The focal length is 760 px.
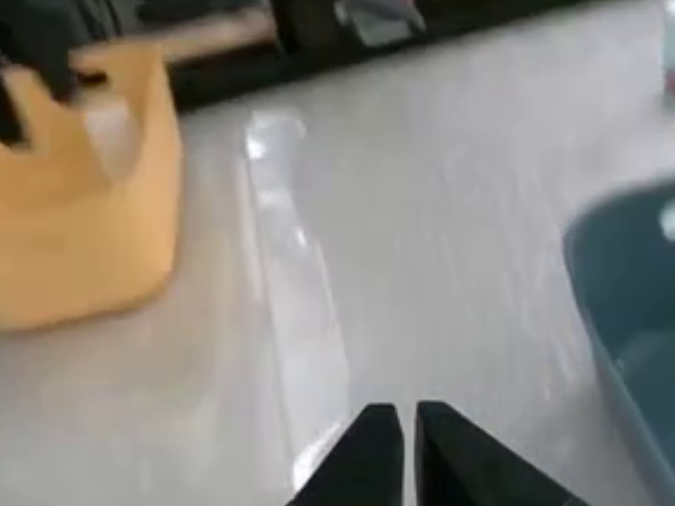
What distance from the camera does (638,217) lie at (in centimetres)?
29.8

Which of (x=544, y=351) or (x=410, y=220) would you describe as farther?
(x=410, y=220)

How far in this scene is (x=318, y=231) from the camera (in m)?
0.459

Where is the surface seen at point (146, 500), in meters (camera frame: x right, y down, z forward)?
(-0.084, 0.109, 0.330)

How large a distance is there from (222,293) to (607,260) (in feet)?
0.717

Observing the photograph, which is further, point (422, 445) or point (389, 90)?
point (389, 90)

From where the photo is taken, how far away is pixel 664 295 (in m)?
0.318

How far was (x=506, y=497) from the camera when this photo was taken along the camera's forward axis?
74 millimetres

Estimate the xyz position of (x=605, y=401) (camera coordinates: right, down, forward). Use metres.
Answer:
(0.114, 0.063, 0.318)

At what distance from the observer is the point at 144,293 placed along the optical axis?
433 millimetres

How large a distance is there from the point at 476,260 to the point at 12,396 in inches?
10.13

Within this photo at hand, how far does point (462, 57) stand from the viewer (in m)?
0.593

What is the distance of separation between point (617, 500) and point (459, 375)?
91 millimetres

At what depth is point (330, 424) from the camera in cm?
34.2

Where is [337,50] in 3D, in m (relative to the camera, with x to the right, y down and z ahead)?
(0.000, -0.157, 0.615)

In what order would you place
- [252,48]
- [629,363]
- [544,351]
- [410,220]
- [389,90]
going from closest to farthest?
[629,363], [544,351], [410,220], [389,90], [252,48]

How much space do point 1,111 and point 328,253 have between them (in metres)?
0.204

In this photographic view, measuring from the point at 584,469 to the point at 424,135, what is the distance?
28.0cm

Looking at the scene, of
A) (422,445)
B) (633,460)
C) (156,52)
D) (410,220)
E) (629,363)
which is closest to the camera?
(422,445)

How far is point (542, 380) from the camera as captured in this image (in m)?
0.335

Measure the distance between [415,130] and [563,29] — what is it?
6.39 inches

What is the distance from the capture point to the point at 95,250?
40.2 cm

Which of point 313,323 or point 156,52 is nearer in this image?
point 313,323
